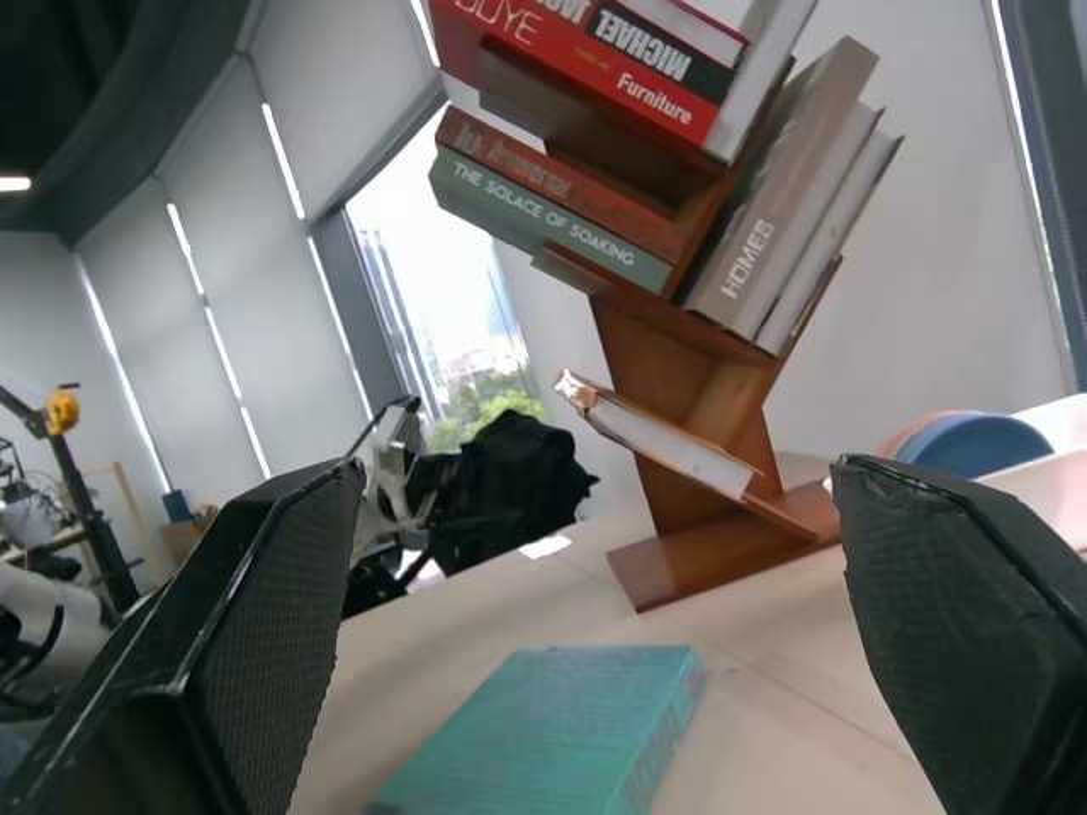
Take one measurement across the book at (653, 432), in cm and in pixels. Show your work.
Actual span ≈ 3.3 cm
Endpoints: (643, 453), (662, 417)
Span in pixels = √((662 − 643)² + (453 − 417)²) = 41 px
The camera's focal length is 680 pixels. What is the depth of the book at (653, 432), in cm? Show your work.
Depth = focal length × actual span / span in pixels = 680 × 3.3 / 41 = 54.7 cm
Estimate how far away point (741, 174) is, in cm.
58.7
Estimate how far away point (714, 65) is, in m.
0.544
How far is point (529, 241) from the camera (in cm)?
59.8
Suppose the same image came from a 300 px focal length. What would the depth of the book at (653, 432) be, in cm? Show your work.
Depth = focal length × actual span / span in pixels = 300 × 3.3 / 41 = 24.1 cm
